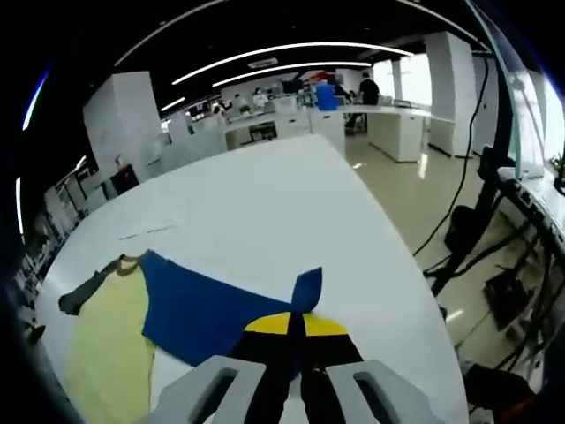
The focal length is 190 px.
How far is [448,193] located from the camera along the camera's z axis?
1.56m

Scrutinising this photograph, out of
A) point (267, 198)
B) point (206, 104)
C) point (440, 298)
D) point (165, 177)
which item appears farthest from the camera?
point (206, 104)

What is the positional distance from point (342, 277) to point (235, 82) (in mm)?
5928

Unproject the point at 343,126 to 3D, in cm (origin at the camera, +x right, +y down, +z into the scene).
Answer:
(58.9, -115.0, 187.4)

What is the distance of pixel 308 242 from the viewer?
10.69 inches

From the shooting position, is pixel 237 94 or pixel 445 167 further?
pixel 237 94

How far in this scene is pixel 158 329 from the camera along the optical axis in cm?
17.6

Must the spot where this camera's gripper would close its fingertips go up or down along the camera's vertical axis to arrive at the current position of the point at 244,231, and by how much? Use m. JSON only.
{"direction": "up", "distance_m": 0.047}

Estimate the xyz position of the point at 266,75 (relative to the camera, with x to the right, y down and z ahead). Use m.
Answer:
(-0.750, -4.321, 4.018)

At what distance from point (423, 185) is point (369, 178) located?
659 millimetres

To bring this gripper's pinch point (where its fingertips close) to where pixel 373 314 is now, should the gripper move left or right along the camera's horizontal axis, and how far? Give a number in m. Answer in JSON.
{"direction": "right", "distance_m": 0.078}

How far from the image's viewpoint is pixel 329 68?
12.332 ft

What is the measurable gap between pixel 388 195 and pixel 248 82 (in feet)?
16.56

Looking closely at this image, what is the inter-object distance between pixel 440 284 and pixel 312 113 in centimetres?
201.0

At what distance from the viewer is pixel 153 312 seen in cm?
20.0

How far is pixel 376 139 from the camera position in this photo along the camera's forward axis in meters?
2.57

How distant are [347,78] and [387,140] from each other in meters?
3.21

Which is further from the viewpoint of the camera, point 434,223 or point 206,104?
point 206,104

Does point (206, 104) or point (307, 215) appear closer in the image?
point (307, 215)

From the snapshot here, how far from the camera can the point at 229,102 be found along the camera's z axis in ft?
13.78

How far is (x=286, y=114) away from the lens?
1848 mm

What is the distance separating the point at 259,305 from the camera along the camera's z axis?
0.20 m

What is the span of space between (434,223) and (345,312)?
5.294 feet

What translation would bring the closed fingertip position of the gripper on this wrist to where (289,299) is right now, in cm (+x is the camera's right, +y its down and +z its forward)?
(-1.5, 3.0, 8.1)

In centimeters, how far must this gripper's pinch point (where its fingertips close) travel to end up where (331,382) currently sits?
8.2

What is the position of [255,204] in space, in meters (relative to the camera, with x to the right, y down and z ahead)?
(-0.073, -0.045, 0.367)

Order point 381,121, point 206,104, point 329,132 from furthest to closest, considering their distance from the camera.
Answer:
1. point 206,104
2. point 381,121
3. point 329,132
